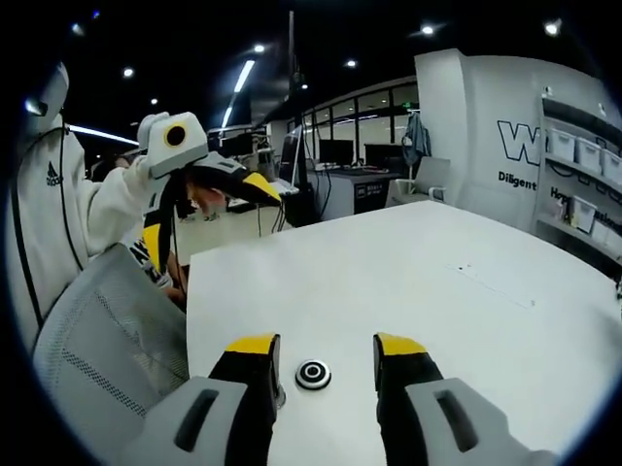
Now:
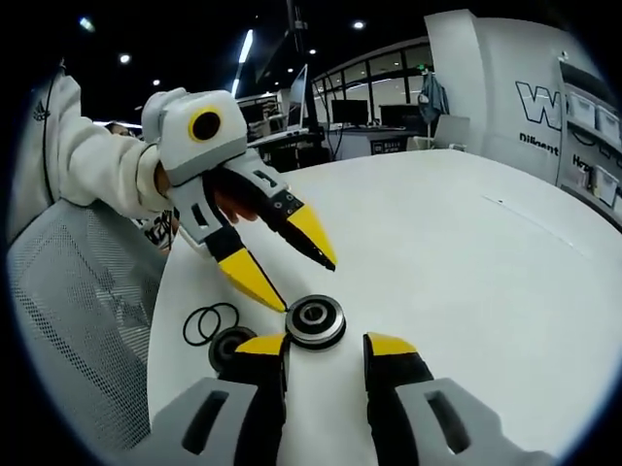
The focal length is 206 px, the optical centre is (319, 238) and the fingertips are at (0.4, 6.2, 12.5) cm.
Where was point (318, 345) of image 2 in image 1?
[314, 388]
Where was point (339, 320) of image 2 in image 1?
[328, 374]
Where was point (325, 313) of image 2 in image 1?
[319, 371]
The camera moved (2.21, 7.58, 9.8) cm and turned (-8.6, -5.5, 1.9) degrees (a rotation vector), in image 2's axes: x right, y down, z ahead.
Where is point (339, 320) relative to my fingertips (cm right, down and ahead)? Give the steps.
In image 1: (328, 374)
Lens distortion: too large to triangulate
Estimated depth: about 13.1 cm
Right of the camera: about 1.4 cm
Down from the camera: about 5.6 cm
Offset = (right, down, depth) - fingertips = (1.4, 5.6, 13.1) - (0.4, 6.2, 12.5) = (1.0, -0.6, 0.6) cm
Between the fingers? maybe
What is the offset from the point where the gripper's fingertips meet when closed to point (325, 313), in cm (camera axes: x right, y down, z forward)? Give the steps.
In image 1: (319, 371)
Lens distortion: too large to triangulate
Estimated depth: about 13.6 cm
Right of the camera: about 0.4 cm
Down from the camera: about 5.2 cm
Offset = (right, down, depth) - fingertips = (0.4, 5.2, 13.6) - (0.4, 6.2, 12.5) = (0.0, -1.0, 1.1) cm
Between the fingers? maybe
